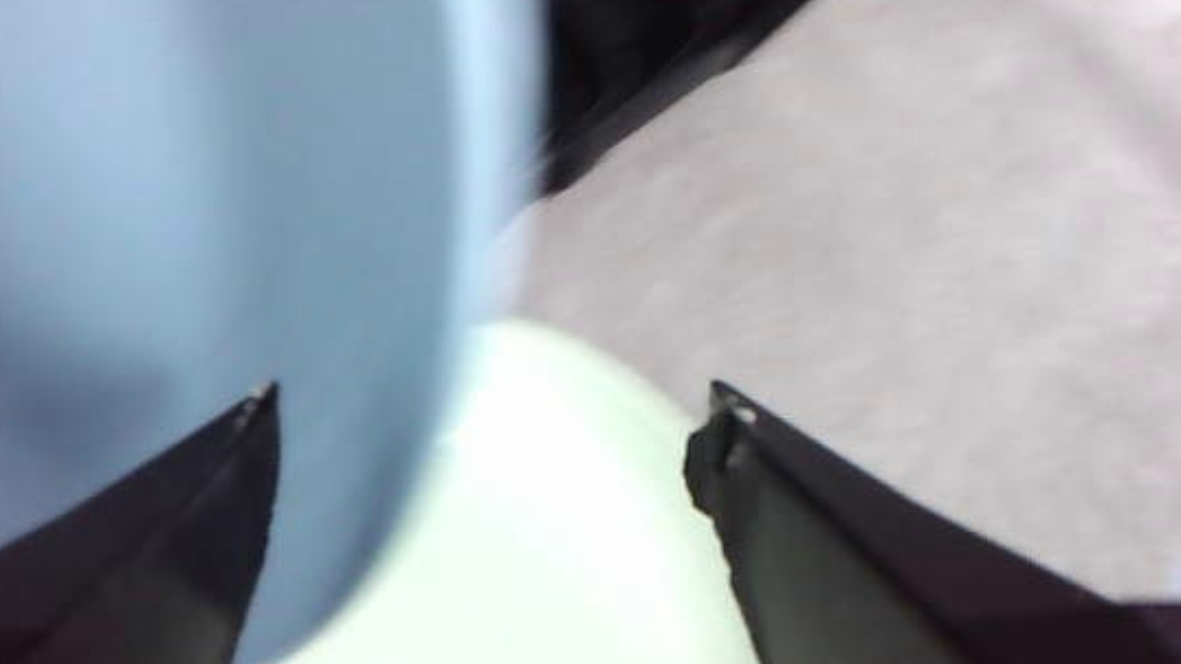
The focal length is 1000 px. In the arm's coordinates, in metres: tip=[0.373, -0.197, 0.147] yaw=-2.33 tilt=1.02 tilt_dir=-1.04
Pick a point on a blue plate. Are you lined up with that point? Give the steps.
Blue plate: at (104, 126)
Spot straight below the gripper: (260, 633)
Gap right in the picture ≈ -0.057 m
Gap up in the picture ≈ 0.048 m
Picture right, in the arm's axes = (cos(yaw), sin(yaw)) = (cos(-2.33), sin(-2.33)) = (-0.688, -0.725)
Picture up, in the arm's axes = (-sin(yaw), cos(yaw)) = (0.725, -0.688)
Move = gap right * picture right + gap up * picture up = -0.057 * (-0.688, -0.725) + 0.048 * (0.725, -0.688) = (0.074, 0.008) m
New position = tip + move = (0.373, -0.197) + (0.074, 0.008) = (0.447, -0.189) m
Length of the move = sqrt(0.074^2 + 0.008^2) = 0.074 m
Lined up (within 0.02 m)? 0.074 >= 0.02, so no
